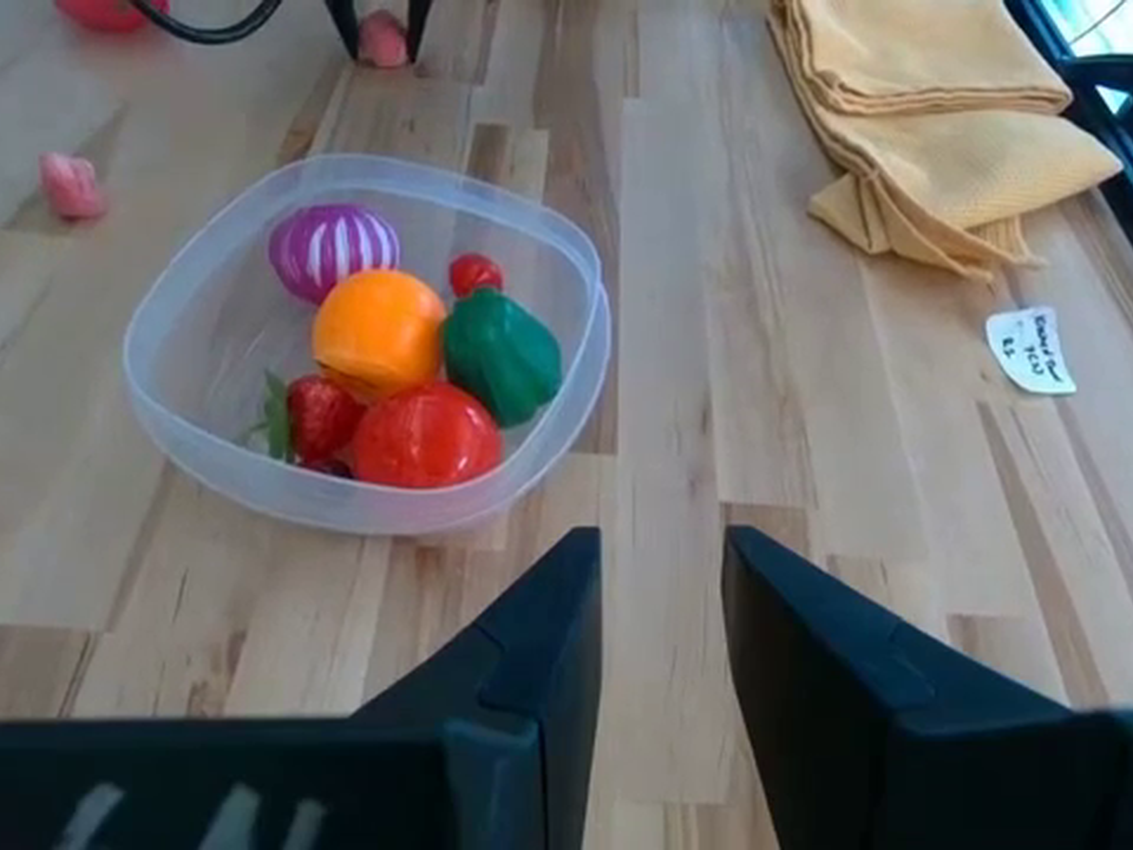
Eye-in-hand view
In a camera frame with z pointing forward, is the z-offset from the small white tag at (1023, 329) to the red tomato-like toy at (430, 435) positive or negative?
Negative.
Working left-to-right across the frame, which of the small white tag at (1023, 329) and the red tomato at (473, 270) gets handled last, the red tomato at (473, 270) or the small white tag at (1023, 329)?
The small white tag.
Dragging both straight at the camera, does the red tomato-like toy reach it before the small white tag at (1023, 329)?
Yes.
Scanning the image right to left, which of the red tomato-like toy or the small white tag at (1023, 329) would the arm reach last?
The red tomato-like toy.
Of right or left, which half of the picture lacks the part of the tan cloth at (928, 90)?
Left.
